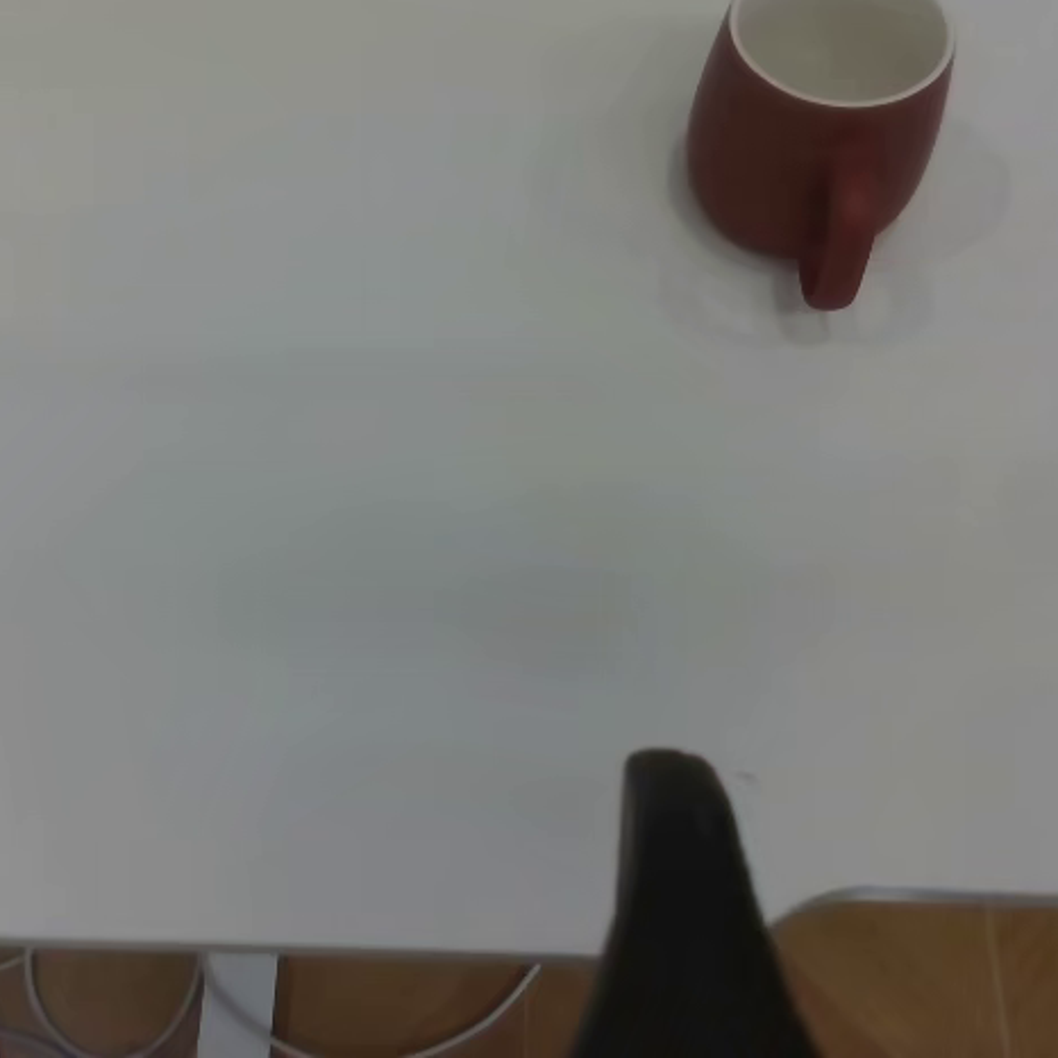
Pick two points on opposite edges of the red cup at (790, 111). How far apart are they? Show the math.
Actual size ≈ 9.2 cm
Opposite edges: (701, 76), (925, 165)
Size in pixels = √((925 − 701)² + (165 − 76)²) = 241 px
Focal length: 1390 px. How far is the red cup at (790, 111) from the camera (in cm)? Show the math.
Distance from the camera = focal length × actual size / size in pixels = 1390 × 9.2 / 241 = 53.1 cm
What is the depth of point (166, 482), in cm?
53.0
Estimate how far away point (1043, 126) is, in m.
0.59
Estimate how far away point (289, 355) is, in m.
0.55
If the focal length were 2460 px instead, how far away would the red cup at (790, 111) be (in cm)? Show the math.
Distance from the camera = focal length × actual size / size in pixels = 2460 × 9.2 / 241 = 93.9 cm
